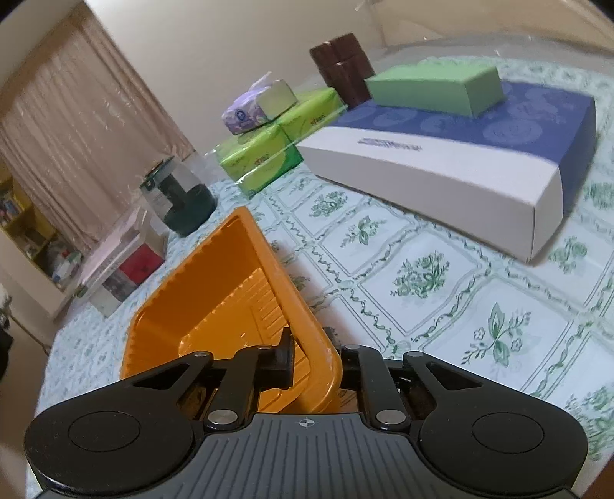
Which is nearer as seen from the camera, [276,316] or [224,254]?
[276,316]

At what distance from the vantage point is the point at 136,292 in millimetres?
510

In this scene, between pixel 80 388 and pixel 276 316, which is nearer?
pixel 276 316

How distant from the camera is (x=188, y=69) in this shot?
3.194 ft

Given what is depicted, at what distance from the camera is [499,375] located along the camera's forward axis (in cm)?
12.6

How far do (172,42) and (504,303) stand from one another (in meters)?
1.431

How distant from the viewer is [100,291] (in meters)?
0.503

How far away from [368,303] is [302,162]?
347mm

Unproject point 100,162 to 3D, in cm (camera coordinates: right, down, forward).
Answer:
(-144.6, -72.8, 153.8)

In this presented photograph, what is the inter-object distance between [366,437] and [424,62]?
3.117 ft

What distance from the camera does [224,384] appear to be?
69mm

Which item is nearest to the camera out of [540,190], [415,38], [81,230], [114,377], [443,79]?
[540,190]

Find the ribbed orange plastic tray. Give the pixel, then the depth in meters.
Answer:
(230, 299), 0.305 meters

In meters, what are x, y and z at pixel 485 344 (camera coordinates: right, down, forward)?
(0.107, 0.047, 0.143)

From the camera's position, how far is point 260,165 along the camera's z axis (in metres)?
0.468

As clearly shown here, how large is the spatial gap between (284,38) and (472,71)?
1.219 metres

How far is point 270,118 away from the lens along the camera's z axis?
46.6 cm

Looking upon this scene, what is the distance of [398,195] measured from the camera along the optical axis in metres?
0.256
